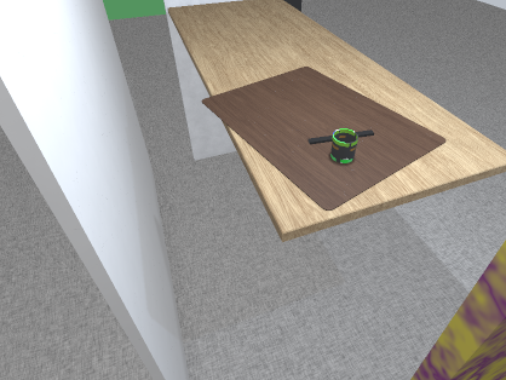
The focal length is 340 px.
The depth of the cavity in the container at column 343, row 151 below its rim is 5cm.
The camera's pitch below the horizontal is 44°.
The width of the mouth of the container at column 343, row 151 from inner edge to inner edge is 5cm.
